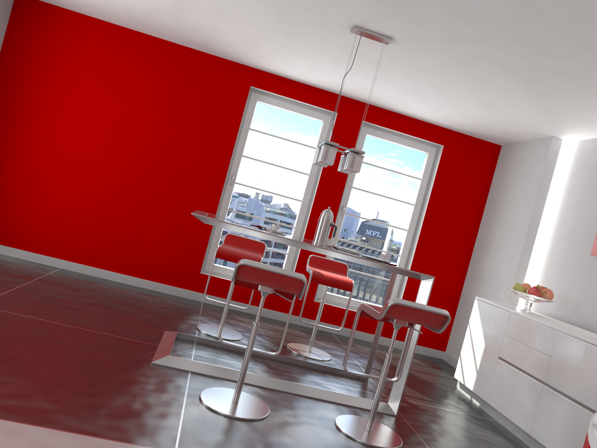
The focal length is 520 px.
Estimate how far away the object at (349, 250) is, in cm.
383.4
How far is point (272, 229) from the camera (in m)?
4.02
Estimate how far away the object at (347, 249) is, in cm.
413.2
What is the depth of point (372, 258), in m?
3.62
